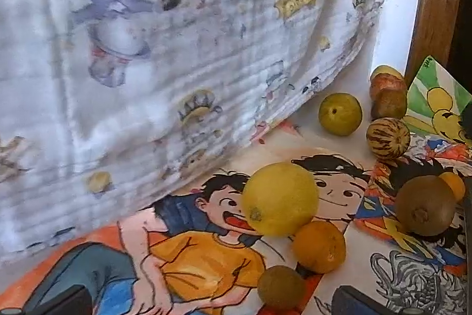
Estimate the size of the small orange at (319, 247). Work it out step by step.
Real span: about 3.7 cm
Endpoints: (308, 223), (331, 271)
Apparent span = sqrt((331 - 308)^2 + (271 - 223)^2) = 53 px
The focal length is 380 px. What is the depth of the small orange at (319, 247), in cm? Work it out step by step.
Depth = focal length * real span / apparent span = 380 * 3.7 / 53 = 26.5 cm
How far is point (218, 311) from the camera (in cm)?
22.2
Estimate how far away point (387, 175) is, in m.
0.384
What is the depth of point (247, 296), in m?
0.234
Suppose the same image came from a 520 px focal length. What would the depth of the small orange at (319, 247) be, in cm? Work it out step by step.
Depth = focal length * real span / apparent span = 520 * 3.7 / 53 = 36.3 cm
